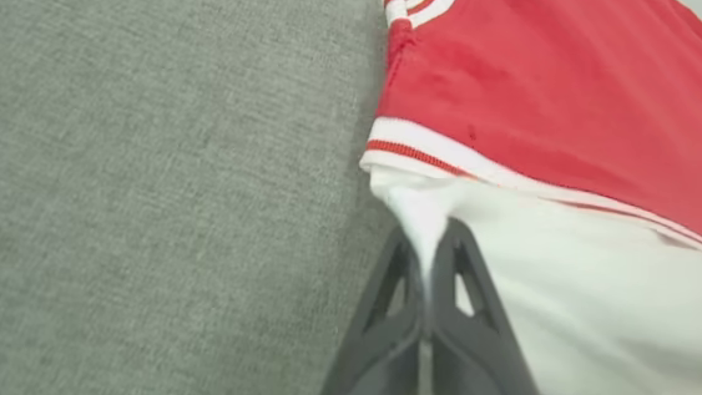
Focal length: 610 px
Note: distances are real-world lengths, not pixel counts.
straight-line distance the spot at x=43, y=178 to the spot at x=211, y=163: 0.043 metres
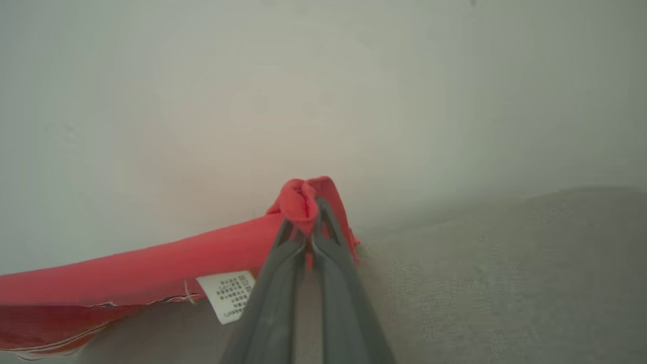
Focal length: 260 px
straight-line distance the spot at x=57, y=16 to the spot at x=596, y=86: 0.696 metres
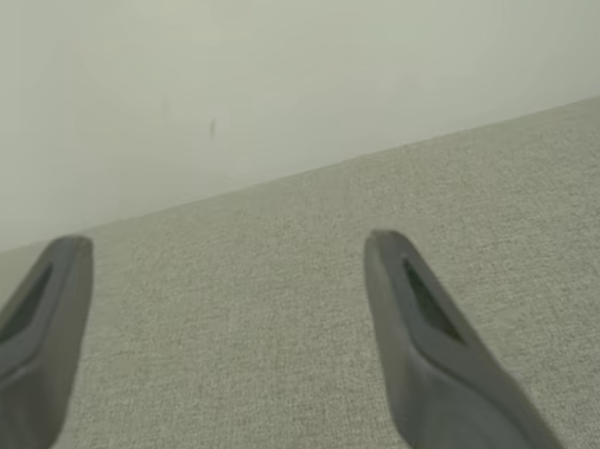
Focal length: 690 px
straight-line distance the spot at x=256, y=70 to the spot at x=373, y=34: 0.105 metres
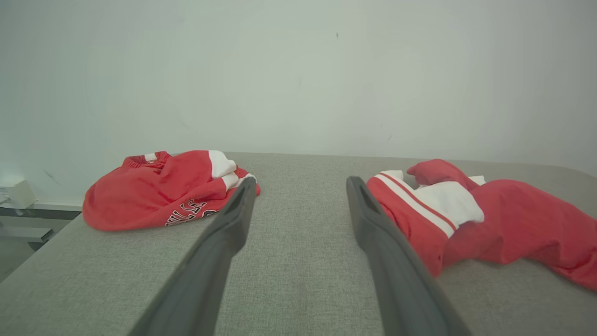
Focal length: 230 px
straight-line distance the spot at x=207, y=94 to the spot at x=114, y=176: 0.346 metres
